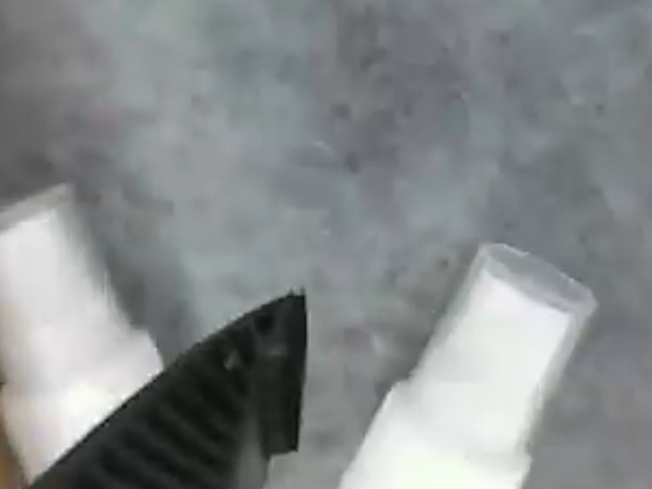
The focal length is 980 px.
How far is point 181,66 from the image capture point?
0.14 meters

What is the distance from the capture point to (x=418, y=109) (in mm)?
134

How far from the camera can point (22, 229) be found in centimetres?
13.1

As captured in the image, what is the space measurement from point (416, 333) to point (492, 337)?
15 mm

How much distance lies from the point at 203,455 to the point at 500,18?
69 millimetres

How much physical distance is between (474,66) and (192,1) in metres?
0.04

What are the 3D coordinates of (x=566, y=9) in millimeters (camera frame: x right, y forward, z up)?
(32, 129, 32)

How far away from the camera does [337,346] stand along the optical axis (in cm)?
14.5

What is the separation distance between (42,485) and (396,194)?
6.2 centimetres

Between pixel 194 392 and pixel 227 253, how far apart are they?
0.04m

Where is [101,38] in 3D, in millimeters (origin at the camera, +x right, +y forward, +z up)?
(-31, 138, 29)

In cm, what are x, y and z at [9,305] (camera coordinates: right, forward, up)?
(-4.1, 13.3, -0.8)

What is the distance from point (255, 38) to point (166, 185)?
25 mm

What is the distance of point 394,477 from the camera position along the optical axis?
0.14 m

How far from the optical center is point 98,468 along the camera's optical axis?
99 millimetres

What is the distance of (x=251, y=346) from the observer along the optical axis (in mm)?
118

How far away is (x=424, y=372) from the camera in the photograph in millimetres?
136

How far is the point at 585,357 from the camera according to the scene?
14.1cm
